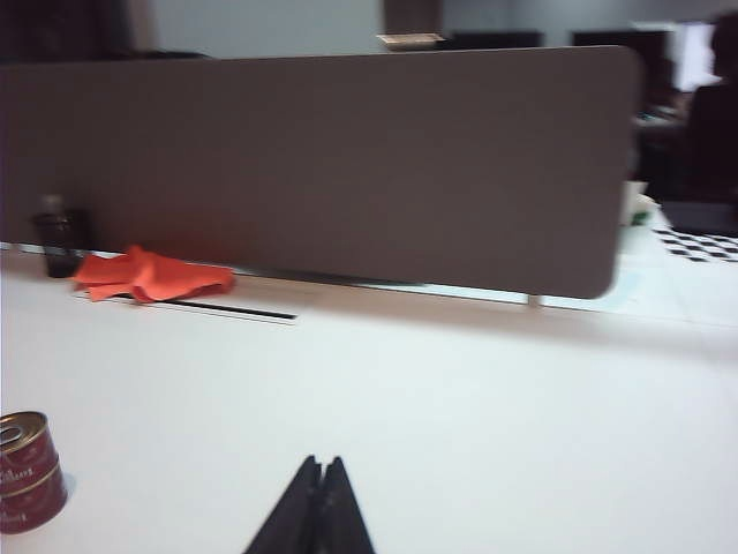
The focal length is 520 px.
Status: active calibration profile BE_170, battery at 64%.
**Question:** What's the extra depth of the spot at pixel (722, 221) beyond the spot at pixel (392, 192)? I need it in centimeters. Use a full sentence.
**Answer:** Along the viewing axis, the spot at pixel (722, 221) lies beyond the spot at pixel (392, 192) by 42.2 centimetres.

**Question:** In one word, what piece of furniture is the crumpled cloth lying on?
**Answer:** Table

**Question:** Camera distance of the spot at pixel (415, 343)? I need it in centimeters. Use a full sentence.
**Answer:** The camera is separated from the spot at pixel (415, 343) by 67.6 centimetres.

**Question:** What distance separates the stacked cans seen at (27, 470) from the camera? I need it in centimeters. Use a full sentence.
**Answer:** The depth at the stacked cans seen at (27, 470) is 39.0 centimetres.

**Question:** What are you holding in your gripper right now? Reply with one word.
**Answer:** Nothing

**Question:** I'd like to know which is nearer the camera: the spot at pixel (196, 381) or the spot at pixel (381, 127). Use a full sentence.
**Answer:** Of the spot at pixel (196, 381) and the spot at pixel (381, 127), nearest the camera position is the spot at pixel (196, 381).

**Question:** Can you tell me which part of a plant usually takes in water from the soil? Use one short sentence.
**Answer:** The roots usually take in water from the soil.

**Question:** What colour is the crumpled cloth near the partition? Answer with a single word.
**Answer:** Orange

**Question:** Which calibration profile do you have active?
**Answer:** The active calibration profile is BE_170.

